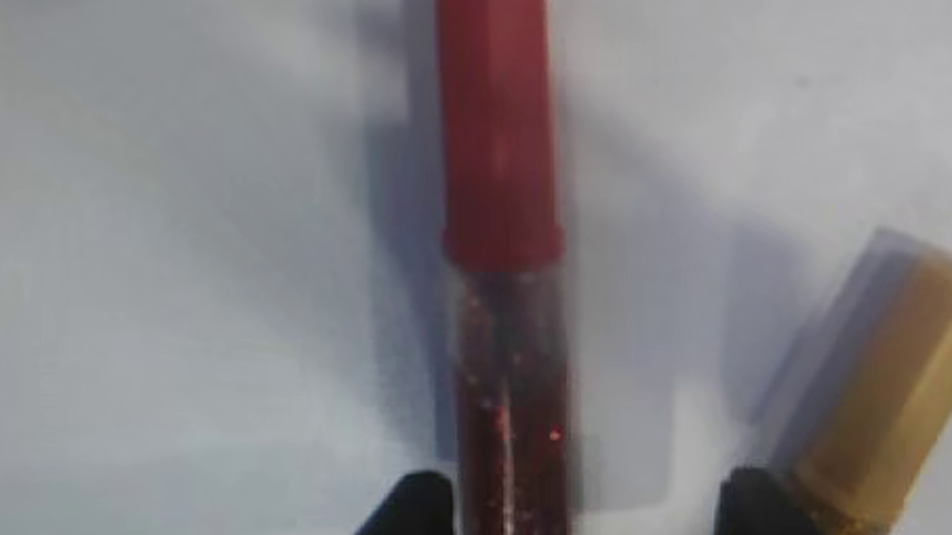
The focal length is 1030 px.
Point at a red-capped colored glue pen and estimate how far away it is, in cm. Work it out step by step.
Pixel: (504, 232)
Edge pixels: (456, 387), (567, 382)
Size in the image = √((567 - 456)² + (387 - 382)²) = 111 px
Real size ≈ 1.3 cm
Distance = focal length · real size / size in the image = 1030 · 1.3 / 111 = 12.1 cm
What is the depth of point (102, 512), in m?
0.132
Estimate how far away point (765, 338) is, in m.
0.131
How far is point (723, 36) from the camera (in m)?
0.117
